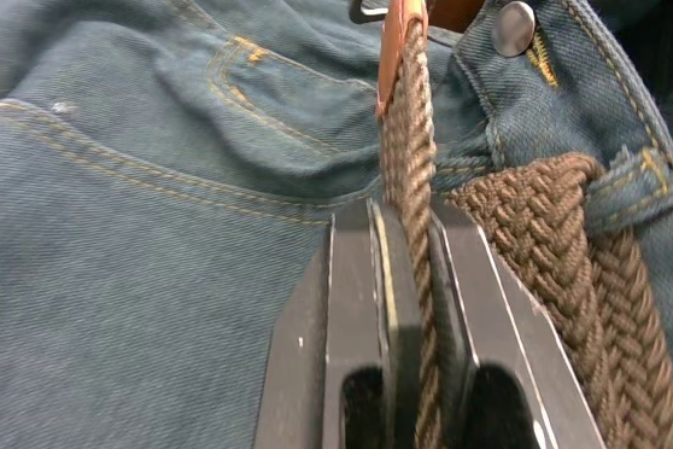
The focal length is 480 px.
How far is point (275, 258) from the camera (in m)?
0.135
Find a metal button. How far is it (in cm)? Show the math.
Pixel: (513, 30)
Edge pixels: (513, 1), (513, 56)
Apparent size = 56 - 1 = 55 px
Real size ≈ 1.4 cm
Depth = focal length * real size / apparent size = 480 * 1.4 / 55 = 12.2 cm
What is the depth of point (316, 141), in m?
0.158
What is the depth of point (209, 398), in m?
0.113
